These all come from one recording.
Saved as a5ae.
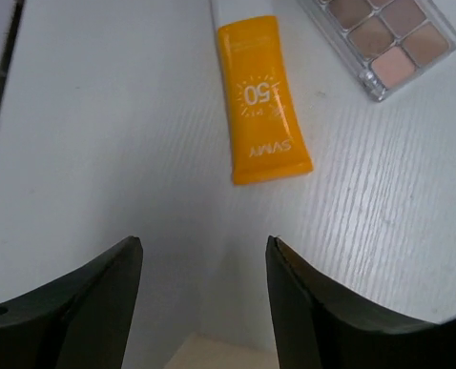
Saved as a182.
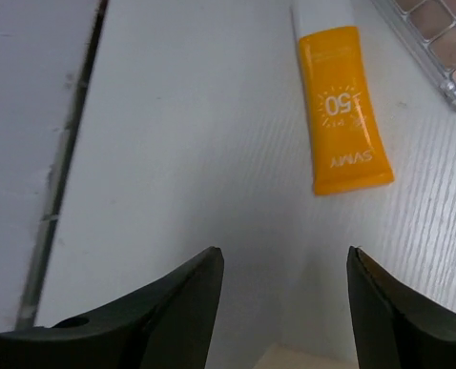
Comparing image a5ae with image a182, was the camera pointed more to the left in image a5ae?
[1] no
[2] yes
1
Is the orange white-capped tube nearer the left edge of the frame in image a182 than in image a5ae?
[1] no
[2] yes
1
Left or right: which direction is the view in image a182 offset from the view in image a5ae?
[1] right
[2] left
2
